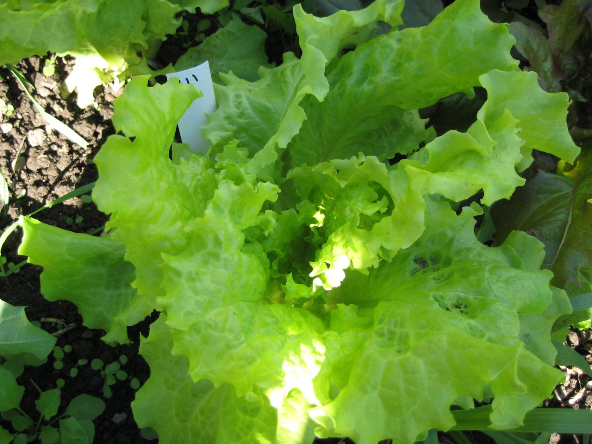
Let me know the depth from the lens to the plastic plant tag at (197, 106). 14.5 inches
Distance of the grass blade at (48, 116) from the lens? 16.4 inches
